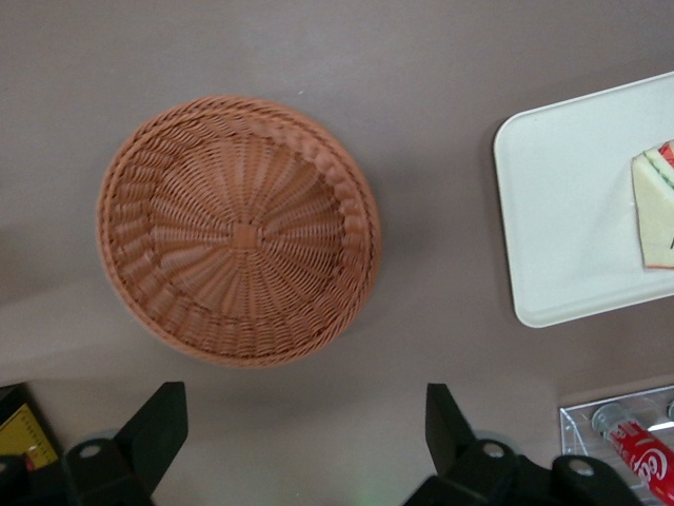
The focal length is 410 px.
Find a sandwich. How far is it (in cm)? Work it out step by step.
Pixel: (654, 211)
Opposite edges: (652, 149), (652, 268)
Apparent size = 268 - 149 = 119 px
Actual size ≈ 14.1 cm
Distance from the camera = focal length × actual size / apparent size = 410 × 14.1 / 119 = 48.6 cm
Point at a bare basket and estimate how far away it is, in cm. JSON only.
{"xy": [241, 232], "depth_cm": 46.3}
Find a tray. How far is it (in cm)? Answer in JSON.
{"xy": [562, 200], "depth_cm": 47.3}
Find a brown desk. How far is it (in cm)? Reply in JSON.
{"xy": [421, 138], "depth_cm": 44.6}
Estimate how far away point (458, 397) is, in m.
0.56
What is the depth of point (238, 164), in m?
0.44
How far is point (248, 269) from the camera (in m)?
0.48
